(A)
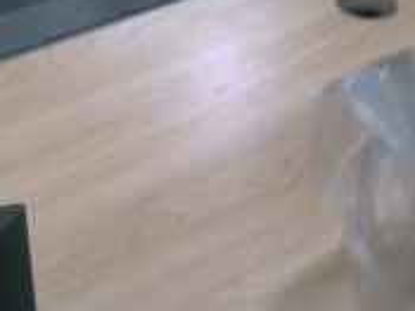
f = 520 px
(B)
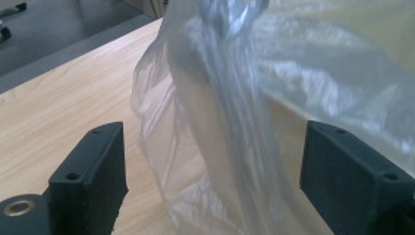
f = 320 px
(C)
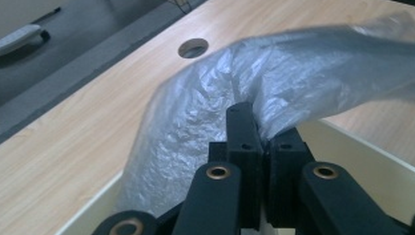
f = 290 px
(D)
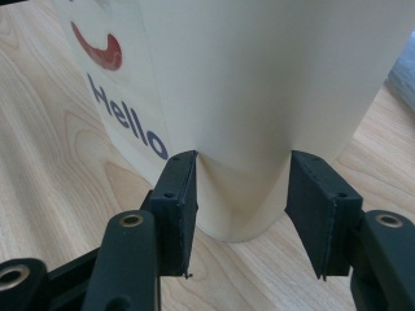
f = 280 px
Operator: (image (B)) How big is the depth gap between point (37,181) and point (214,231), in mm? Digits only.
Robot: 43
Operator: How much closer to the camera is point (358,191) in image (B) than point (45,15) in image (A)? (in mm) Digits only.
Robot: 1444
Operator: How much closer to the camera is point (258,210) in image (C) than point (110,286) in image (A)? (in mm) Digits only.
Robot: 162
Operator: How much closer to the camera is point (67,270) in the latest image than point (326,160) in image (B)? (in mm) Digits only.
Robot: 29
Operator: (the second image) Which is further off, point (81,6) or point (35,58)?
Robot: point (81,6)
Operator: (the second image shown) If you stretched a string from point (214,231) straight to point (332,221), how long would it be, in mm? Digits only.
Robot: 156
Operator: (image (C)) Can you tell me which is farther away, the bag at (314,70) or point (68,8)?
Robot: point (68,8)
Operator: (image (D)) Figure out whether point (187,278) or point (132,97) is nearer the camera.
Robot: point (132,97)
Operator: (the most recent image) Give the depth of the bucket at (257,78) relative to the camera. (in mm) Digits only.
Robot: 70
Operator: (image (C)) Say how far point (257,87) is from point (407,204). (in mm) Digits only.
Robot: 98
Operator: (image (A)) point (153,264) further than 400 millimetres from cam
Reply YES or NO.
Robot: NO.
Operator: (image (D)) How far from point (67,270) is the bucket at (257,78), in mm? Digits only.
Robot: 62
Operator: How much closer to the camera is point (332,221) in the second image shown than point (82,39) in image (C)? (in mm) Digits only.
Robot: 1622
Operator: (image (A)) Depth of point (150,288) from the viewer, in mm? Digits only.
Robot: 240
